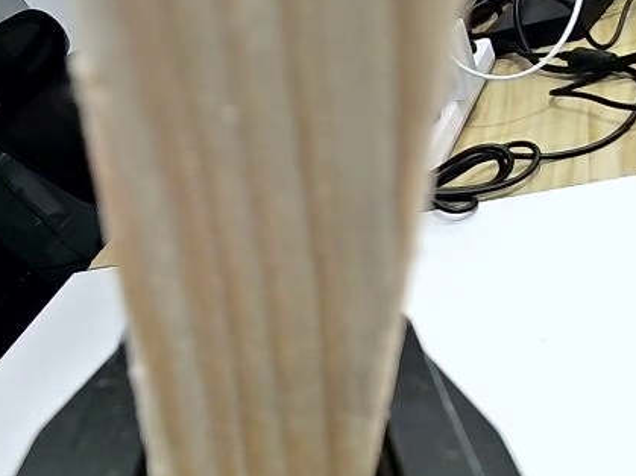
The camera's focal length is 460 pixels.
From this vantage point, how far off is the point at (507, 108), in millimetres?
445 mm
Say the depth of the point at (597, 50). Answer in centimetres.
41.7 cm
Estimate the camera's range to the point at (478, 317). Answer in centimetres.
27.4 cm
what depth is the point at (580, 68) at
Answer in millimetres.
422 mm
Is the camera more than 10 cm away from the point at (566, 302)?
Yes
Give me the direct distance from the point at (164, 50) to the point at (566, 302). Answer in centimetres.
26.4 cm
